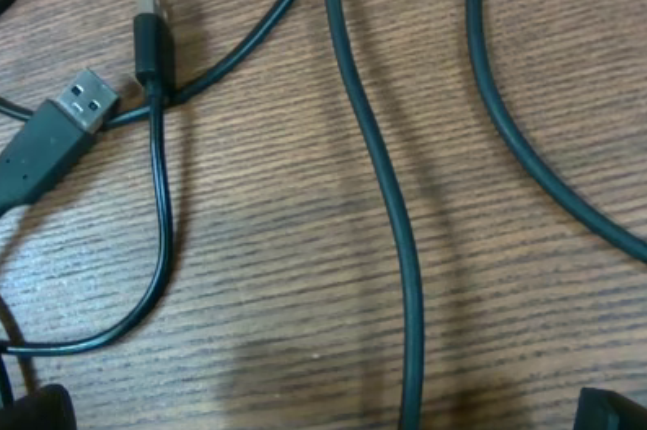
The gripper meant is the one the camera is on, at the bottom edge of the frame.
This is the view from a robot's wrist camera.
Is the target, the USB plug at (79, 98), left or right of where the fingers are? Left.
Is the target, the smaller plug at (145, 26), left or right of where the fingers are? Left.
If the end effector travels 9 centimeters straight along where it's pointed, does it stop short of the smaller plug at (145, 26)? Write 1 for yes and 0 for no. 0
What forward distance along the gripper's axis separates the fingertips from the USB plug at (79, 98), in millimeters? 64 millimeters.
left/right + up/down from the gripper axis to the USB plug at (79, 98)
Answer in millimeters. Left by 65 millimeters, then up by 44 millimeters.
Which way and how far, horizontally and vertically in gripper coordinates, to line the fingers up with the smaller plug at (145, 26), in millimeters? Left by 47 millimeters, then up by 61 millimeters.
